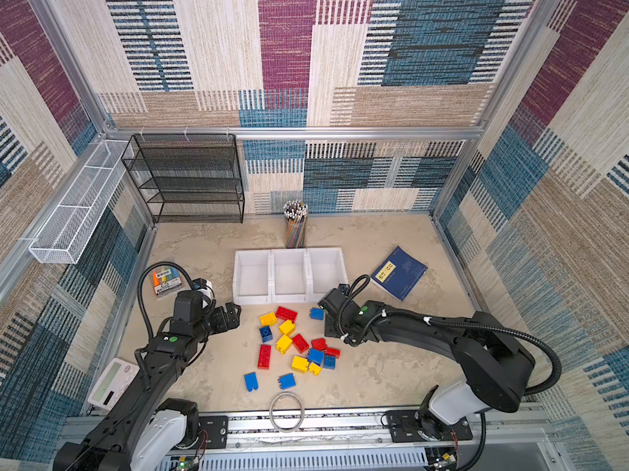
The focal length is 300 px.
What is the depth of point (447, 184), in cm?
111.9
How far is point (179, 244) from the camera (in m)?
1.144
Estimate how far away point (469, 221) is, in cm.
105.8
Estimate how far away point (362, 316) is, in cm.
64.0
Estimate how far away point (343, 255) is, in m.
1.006
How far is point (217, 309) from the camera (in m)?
0.750
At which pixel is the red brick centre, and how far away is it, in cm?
(298, 342), 88.4 cm
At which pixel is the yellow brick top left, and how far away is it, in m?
(269, 320), 0.932 m
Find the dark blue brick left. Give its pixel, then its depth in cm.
(266, 332), 87.5 cm
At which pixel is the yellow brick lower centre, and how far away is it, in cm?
(285, 342), 87.1 cm
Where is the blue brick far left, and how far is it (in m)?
(251, 381), 0.818 m
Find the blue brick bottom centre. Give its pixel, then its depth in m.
(287, 381), 0.827 m
